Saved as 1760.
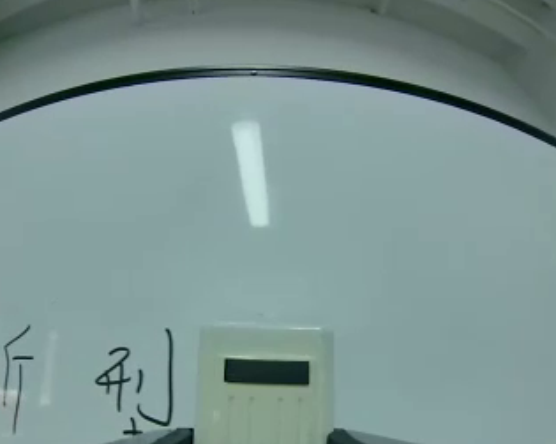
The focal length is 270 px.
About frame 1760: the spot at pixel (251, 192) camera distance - 16.5 cm
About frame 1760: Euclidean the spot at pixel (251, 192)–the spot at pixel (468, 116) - 23.4 cm
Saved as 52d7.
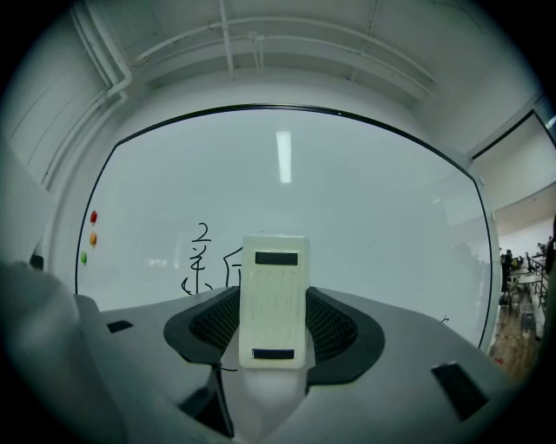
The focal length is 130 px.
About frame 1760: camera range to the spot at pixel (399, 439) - 9.3 cm
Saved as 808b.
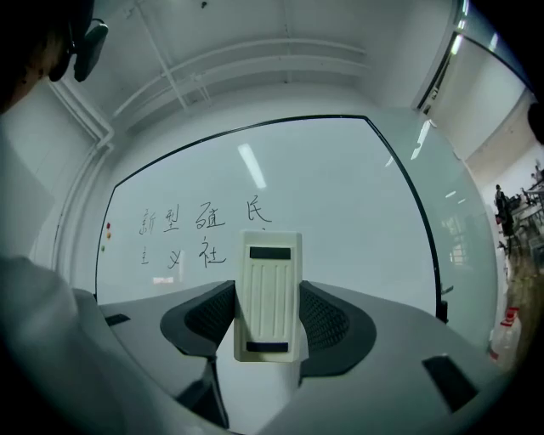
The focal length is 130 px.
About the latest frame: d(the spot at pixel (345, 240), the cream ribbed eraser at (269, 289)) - 16.8 cm
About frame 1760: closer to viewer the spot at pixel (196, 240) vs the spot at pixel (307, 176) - the spot at pixel (196, 240)
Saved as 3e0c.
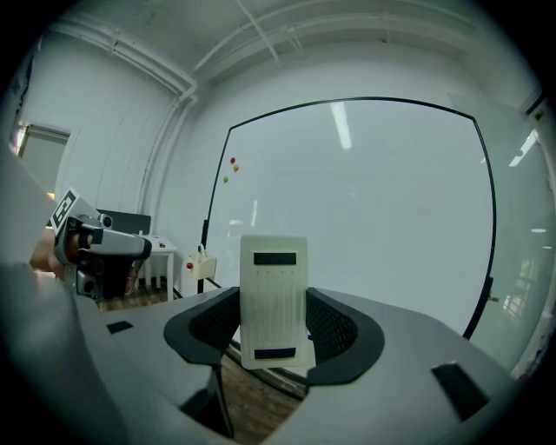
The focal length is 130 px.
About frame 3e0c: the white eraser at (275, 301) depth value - 8.4 cm
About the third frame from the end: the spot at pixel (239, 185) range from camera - 14.1 cm
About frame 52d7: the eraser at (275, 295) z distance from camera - 8.8 cm
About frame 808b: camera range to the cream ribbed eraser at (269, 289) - 9.7 cm
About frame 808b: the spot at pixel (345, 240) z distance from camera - 20.0 cm
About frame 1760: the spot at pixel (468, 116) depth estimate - 23.8 cm
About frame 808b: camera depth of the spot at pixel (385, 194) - 21.6 cm
